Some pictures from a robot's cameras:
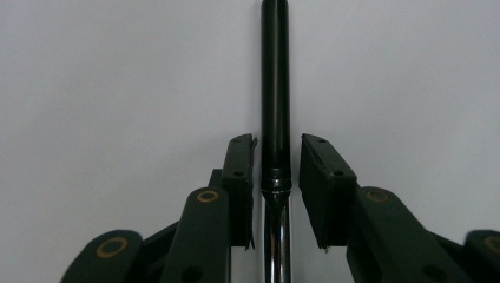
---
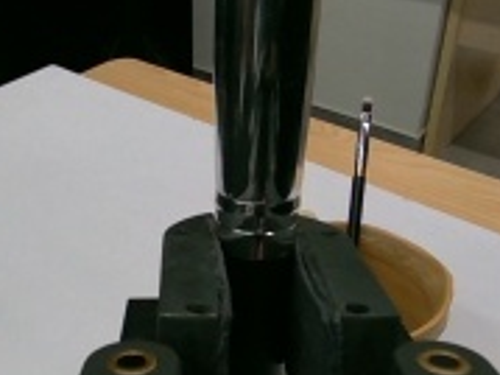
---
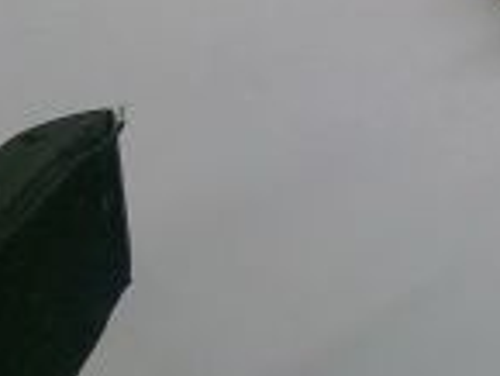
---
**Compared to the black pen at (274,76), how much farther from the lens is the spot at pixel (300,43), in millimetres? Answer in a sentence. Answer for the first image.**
The extra depth of the spot at pixel (300,43) over the black pen at (274,76) is 22 mm.

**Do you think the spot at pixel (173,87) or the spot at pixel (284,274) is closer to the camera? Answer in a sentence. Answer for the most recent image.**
The nearer to the camera, of the spot at pixel (173,87) and the spot at pixel (284,274), is the spot at pixel (284,274).

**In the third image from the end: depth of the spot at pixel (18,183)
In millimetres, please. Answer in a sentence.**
The distance between the lens and the spot at pixel (18,183) is 111 mm.

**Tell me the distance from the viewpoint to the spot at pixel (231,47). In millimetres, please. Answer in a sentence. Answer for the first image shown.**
The distance from the camera to the spot at pixel (231,47) is 115 mm.

